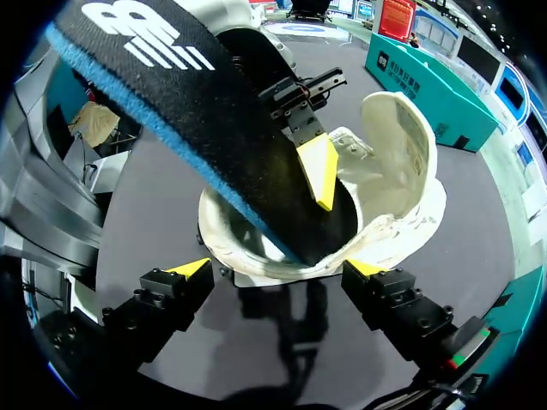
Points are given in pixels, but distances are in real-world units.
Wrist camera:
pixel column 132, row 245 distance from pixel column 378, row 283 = 290 millimeters
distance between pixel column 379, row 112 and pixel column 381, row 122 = 8 millimeters
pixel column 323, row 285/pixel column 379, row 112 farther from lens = Pixel column 323, row 285
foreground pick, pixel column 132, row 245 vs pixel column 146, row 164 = Pixel column 132, row 245
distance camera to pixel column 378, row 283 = 62 millimeters
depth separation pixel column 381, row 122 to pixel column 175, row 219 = 120 millimeters
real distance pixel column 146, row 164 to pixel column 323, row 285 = 339 millimeters
